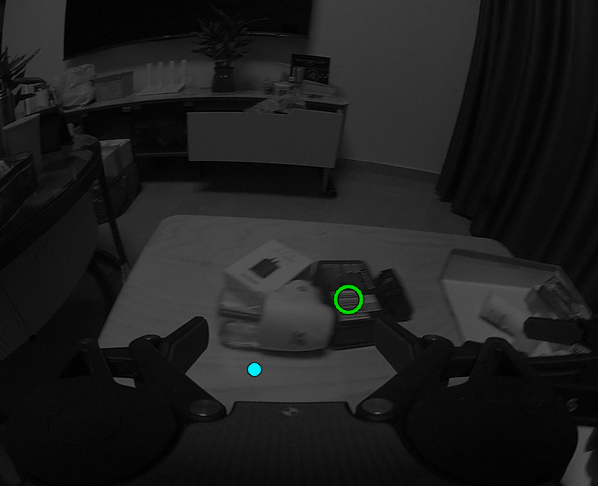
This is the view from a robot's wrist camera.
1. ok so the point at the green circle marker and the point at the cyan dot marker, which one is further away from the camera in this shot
point at the green circle marker
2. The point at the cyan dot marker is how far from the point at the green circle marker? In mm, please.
96
